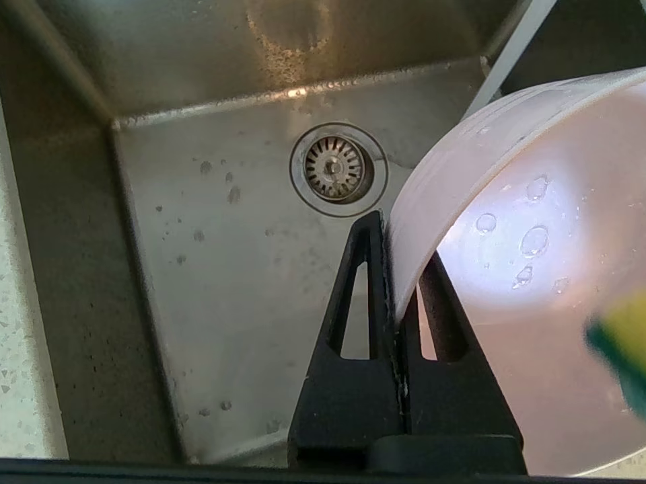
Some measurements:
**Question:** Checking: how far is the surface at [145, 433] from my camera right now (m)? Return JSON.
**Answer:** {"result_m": 0.36}

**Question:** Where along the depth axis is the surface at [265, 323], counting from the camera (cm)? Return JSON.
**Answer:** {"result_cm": 47}

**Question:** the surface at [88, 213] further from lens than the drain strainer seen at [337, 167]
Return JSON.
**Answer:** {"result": false}

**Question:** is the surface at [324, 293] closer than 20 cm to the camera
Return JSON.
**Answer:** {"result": false}

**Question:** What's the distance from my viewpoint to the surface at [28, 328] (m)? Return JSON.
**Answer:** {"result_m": 0.23}

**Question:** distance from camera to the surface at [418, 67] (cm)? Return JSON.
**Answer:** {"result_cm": 55}

